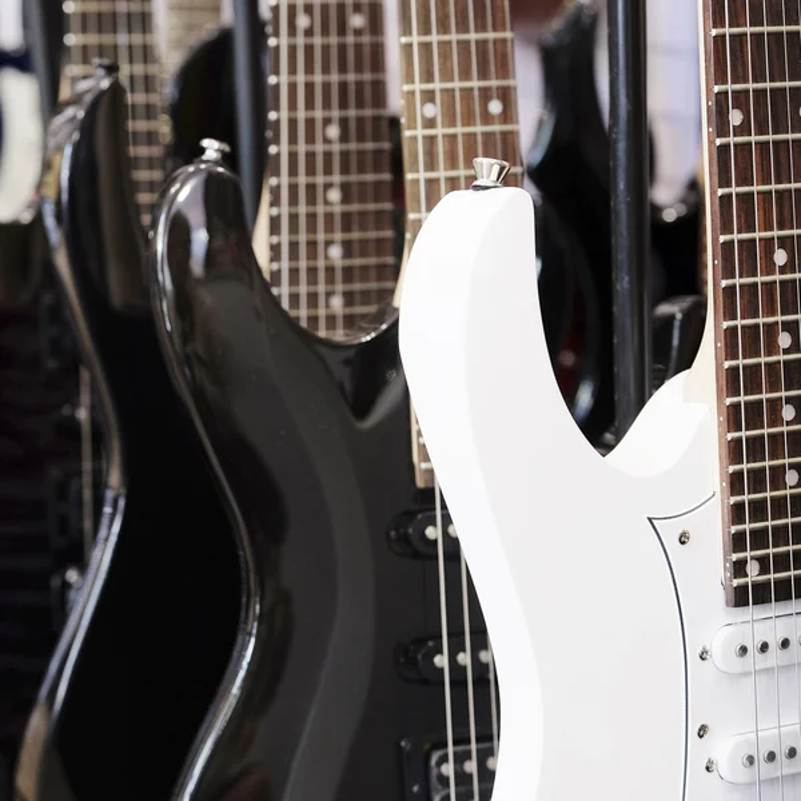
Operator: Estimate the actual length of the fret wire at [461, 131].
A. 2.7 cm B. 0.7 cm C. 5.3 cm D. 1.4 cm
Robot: C
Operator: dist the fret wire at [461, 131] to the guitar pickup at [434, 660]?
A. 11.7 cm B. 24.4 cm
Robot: B
